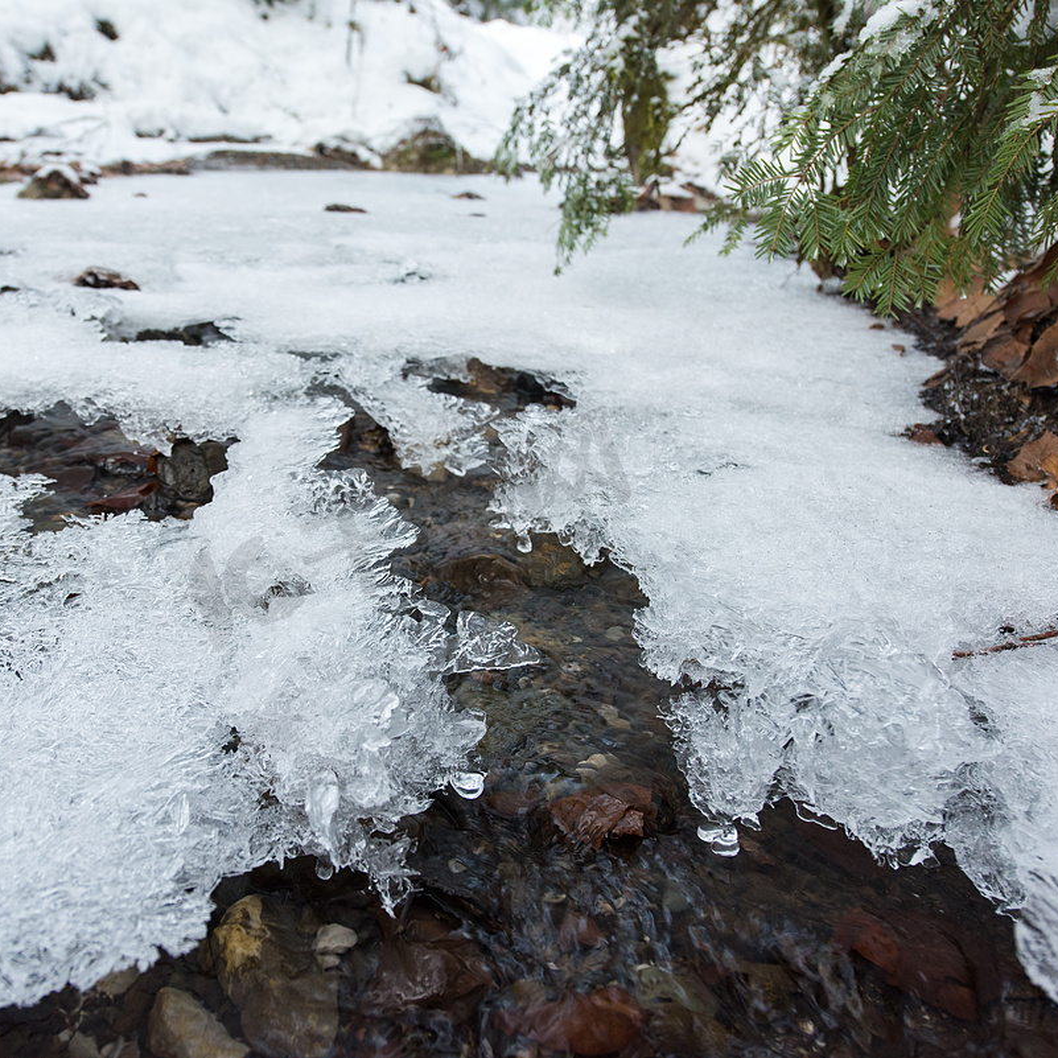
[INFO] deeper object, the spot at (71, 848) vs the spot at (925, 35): The spot at (925, 35)
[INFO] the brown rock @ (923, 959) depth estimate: 33.8 cm
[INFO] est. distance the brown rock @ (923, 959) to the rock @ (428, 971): 19.6 cm
